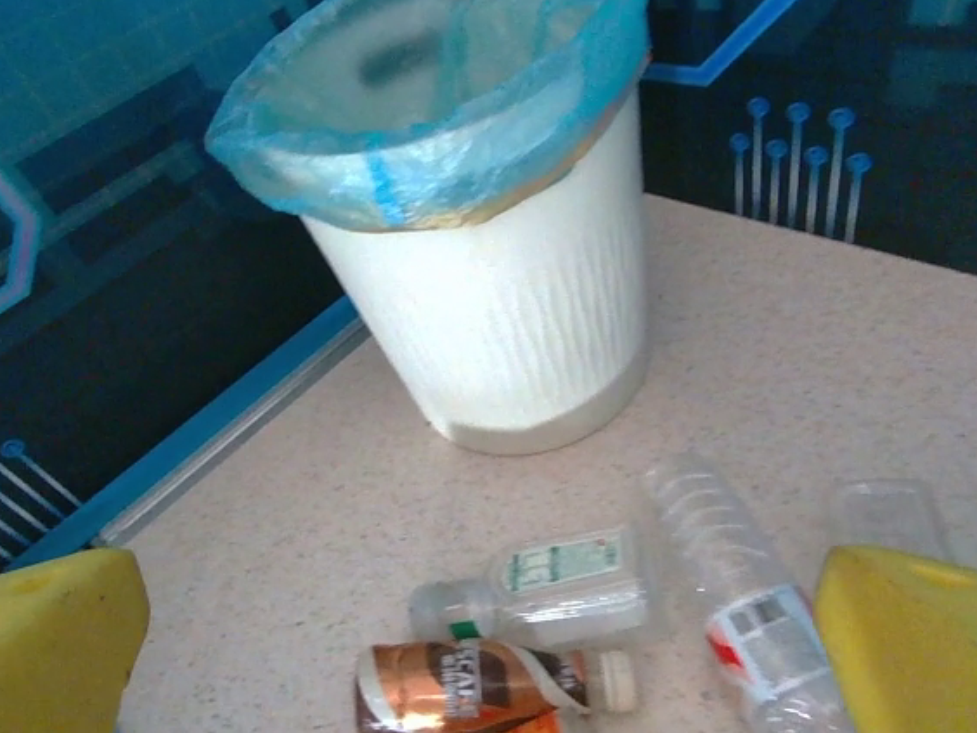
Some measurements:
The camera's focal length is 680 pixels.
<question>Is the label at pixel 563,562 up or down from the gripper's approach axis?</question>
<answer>Down.</answer>
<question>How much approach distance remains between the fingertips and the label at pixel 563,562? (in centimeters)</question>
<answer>24.4 centimeters.</answer>
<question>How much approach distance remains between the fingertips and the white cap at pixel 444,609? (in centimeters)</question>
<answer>24.9 centimeters.</answer>
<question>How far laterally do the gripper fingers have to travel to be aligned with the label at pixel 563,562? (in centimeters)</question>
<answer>5.6 centimeters to the right.</answer>
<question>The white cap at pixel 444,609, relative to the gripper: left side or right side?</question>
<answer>Left.</answer>
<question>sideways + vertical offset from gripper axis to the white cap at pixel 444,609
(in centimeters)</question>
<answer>1.8 centimeters to the left / 28.8 centimeters down.</answer>
